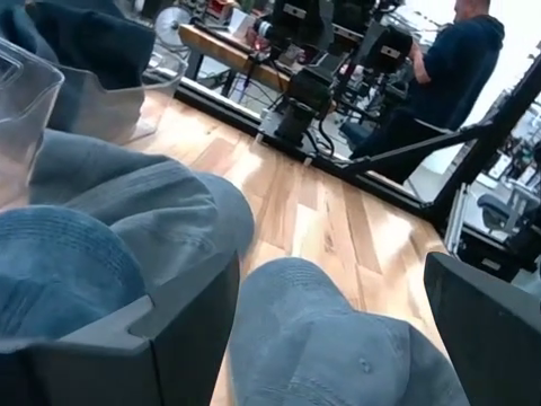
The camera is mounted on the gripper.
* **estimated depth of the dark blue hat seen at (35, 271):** 22.3 centimeters.
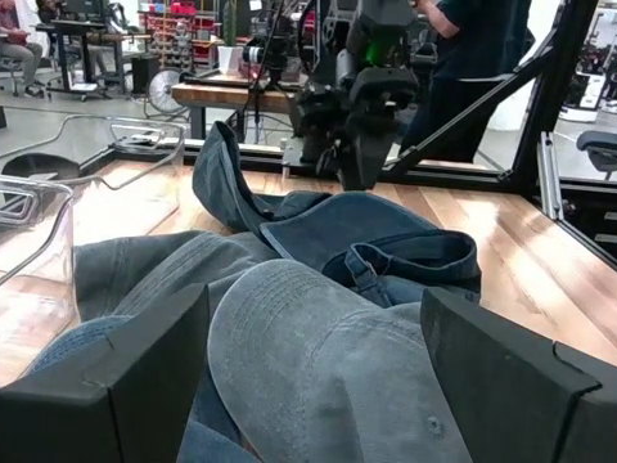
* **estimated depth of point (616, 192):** 79.8 centimeters.
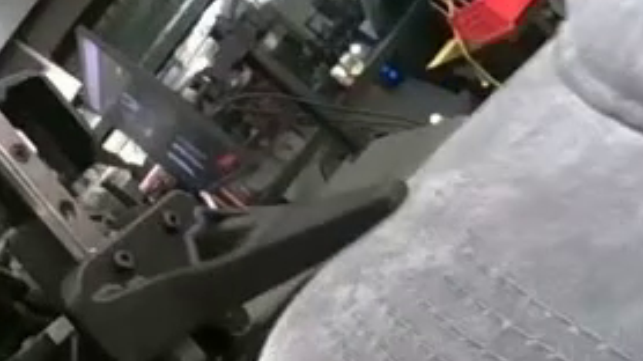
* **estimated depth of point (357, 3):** 371.3 centimeters.
